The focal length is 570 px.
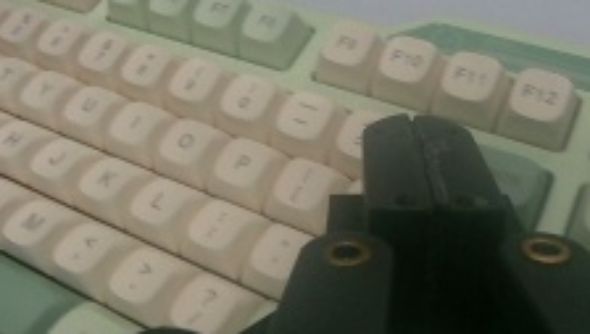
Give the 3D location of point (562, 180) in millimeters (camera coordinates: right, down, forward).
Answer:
(66, 3, 135)

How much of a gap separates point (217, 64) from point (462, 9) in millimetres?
109

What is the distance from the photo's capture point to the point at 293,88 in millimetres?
174

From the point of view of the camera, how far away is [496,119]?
147 mm

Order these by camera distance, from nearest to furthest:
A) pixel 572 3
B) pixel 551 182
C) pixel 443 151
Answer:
pixel 443 151
pixel 551 182
pixel 572 3

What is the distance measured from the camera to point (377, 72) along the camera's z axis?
16.0 centimetres

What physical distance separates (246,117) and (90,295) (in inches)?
2.37

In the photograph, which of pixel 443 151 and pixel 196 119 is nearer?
pixel 443 151

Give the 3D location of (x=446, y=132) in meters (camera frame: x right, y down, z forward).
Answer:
(0.023, -0.005, 0.084)

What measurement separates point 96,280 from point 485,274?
0.352ft

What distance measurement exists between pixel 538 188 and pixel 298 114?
0.216 feet

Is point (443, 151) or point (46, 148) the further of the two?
point (46, 148)

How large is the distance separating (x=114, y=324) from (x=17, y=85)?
0.313 feet

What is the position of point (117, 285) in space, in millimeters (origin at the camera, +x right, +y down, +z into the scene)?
(-42, 28, 143)

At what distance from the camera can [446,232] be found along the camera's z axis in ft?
0.215

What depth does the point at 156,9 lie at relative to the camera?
0.196 meters

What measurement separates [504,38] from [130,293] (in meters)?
0.125

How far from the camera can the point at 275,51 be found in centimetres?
17.7

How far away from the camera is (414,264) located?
68mm

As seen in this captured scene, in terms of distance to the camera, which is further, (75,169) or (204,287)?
(75,169)

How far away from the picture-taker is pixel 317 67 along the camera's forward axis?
0.172 meters

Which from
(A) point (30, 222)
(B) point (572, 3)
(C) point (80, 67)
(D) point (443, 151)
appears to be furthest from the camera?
(B) point (572, 3)

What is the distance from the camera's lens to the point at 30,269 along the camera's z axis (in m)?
0.158
